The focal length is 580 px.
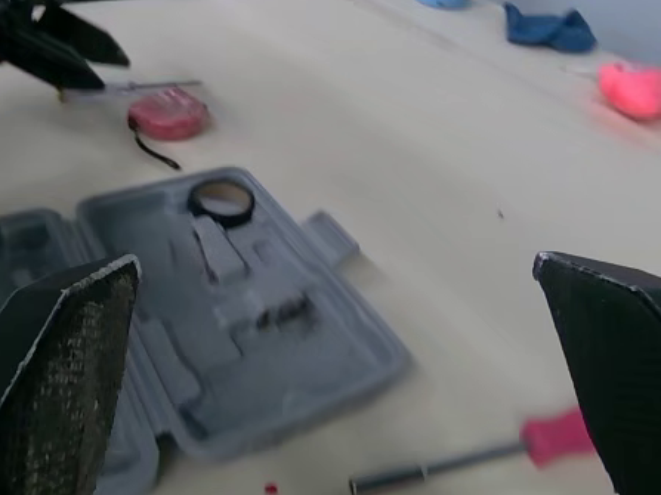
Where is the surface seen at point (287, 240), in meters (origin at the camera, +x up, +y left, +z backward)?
(0.005, 0.027, -0.352)

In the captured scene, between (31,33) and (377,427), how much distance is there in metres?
0.361

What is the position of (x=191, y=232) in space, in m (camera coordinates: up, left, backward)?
(0.009, 0.087, -0.353)

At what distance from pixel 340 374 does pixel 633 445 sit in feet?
0.701

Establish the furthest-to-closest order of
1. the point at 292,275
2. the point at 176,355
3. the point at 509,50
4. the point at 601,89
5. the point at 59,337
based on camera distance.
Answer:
the point at 509,50
the point at 601,89
the point at 292,275
the point at 176,355
the point at 59,337

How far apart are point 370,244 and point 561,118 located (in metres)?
0.304

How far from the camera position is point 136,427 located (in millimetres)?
242

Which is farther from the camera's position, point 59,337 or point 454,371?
point 454,371

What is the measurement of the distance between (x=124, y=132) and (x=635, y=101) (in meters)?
0.461

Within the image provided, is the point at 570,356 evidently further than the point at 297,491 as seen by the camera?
No

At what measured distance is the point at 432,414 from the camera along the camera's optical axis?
11.07 inches

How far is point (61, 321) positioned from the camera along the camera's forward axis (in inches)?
2.67

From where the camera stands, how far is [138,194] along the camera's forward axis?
1.195 feet

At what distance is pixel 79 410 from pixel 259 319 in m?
0.230

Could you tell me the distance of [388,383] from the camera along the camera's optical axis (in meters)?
0.285

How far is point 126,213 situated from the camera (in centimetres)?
36.2

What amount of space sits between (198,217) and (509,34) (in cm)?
53.2

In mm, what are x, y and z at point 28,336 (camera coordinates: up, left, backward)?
(-10, 35, -63)

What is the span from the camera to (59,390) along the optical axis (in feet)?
0.219

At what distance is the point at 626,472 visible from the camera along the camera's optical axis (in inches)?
3.13

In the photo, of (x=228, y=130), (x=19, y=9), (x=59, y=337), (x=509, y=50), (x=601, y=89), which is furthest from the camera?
(x=509, y=50)

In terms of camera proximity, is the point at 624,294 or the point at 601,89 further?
the point at 601,89

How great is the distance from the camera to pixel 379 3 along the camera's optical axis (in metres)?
0.806
